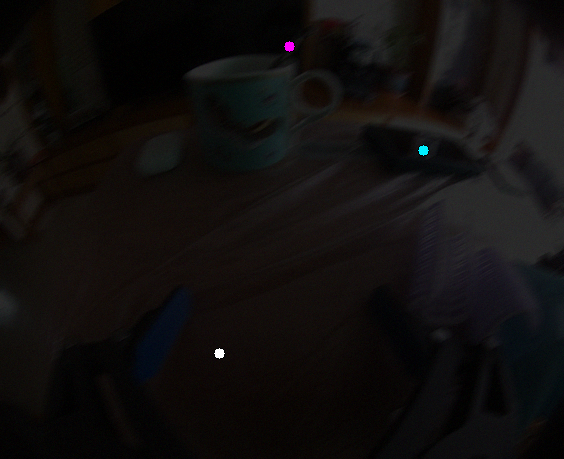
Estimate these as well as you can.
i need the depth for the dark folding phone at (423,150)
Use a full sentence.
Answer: Relative to the camera, the dark folding phone at (423,150) sits at a depth of 6.9 in.
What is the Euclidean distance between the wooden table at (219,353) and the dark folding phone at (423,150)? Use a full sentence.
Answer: The 3D distance between the wooden table at (219,353) and the dark folding phone at (423,150) comes to 9.5 in.
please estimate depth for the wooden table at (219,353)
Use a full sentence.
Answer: From the lens, the wooden table at (219,353) is about 3.7 in away.
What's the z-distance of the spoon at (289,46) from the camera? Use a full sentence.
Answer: In camera coordinates, the spoon at (289,46) has a depth of 5.1 in.
